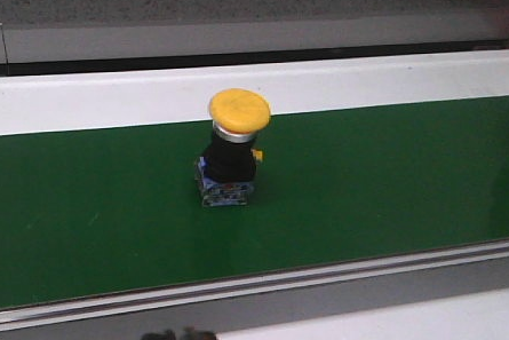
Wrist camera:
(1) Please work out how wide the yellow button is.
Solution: Just about 1.4 inches.
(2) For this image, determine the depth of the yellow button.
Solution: Estimated at 13.2 inches.
